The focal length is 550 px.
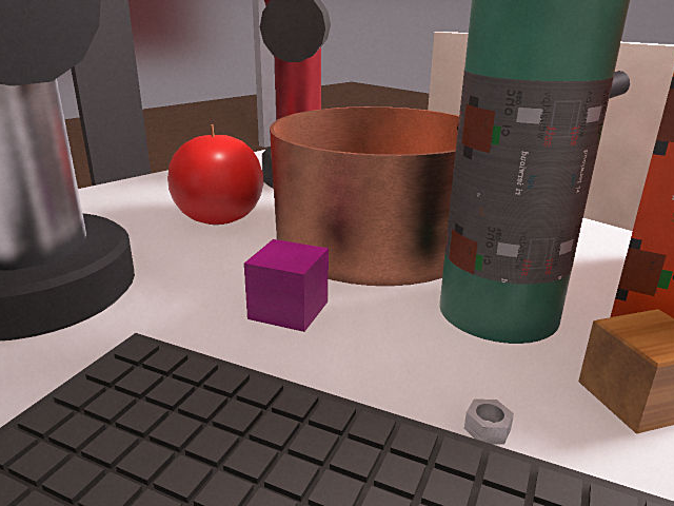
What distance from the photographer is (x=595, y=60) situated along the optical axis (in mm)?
266

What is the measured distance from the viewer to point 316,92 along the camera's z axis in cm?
55.7

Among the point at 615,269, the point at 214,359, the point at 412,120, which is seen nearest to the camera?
the point at 214,359

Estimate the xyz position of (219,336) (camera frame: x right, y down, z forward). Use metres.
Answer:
(-0.071, 0.050, 0.332)

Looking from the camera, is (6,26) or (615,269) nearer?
(6,26)

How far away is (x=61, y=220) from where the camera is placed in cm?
34.2

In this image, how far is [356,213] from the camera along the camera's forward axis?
37.1 cm

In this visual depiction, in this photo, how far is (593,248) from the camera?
0.458 meters

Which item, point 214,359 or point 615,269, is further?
point 615,269

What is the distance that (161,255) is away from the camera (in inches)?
17.07

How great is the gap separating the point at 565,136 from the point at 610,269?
0.608 feet

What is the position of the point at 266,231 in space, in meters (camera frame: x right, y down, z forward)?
(-0.061, -0.019, 0.481)

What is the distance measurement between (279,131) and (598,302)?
268 mm

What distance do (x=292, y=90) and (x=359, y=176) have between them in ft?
0.741

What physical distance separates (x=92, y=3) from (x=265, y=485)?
27.1 cm

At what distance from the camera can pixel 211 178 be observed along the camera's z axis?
0.446 meters

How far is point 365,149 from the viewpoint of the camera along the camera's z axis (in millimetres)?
517

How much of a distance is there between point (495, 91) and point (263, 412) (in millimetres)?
194

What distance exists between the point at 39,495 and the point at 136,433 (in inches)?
1.69

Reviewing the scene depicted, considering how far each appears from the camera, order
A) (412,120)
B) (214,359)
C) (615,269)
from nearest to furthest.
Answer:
(214,359), (615,269), (412,120)

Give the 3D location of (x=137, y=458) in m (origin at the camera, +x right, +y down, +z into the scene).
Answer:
(-0.081, 0.083, 0.222)

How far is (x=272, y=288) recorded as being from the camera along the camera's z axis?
33.3cm
